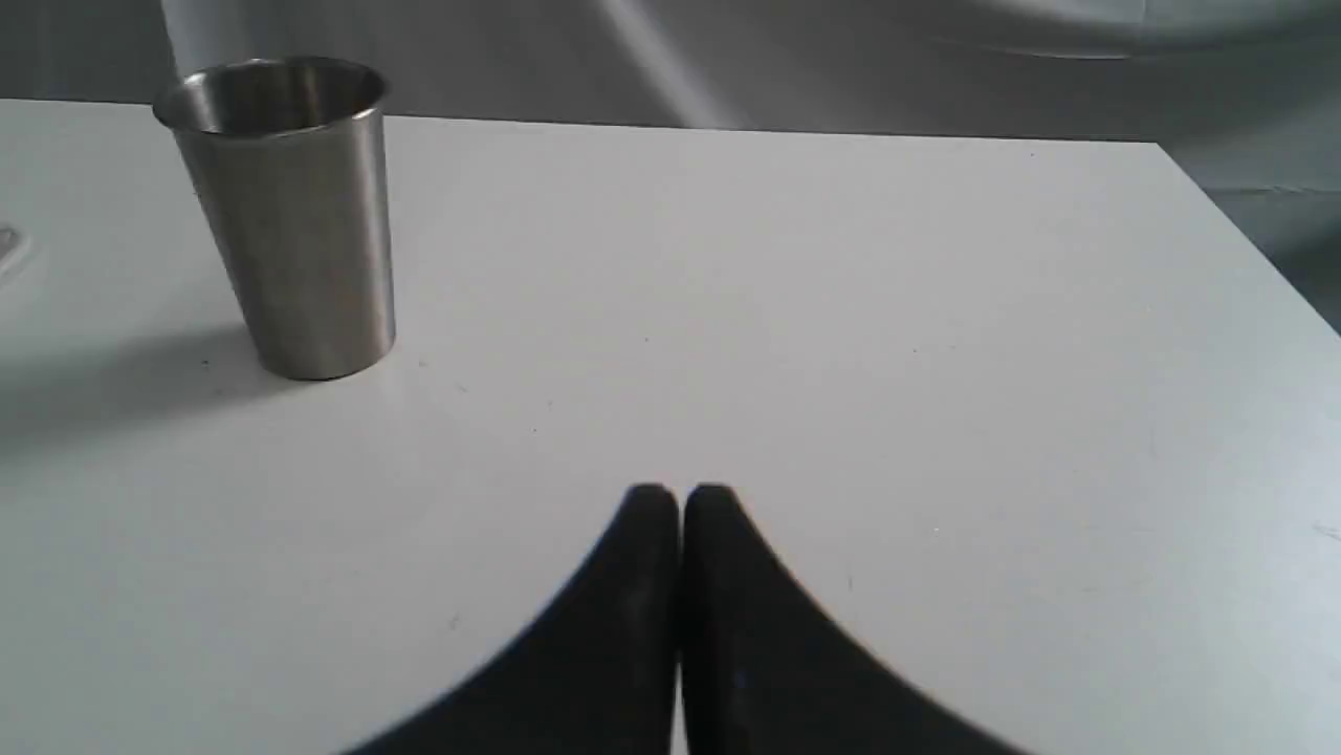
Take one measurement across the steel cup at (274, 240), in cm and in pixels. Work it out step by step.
Real size ≈ 13.9 cm
Opposite edges: (268, 60), (279, 374)
Size in pixels = √((279 - 268)² + (374 - 60)²) = 314 px
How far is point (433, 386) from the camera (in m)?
0.44
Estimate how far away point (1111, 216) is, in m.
0.61
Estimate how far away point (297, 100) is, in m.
0.43
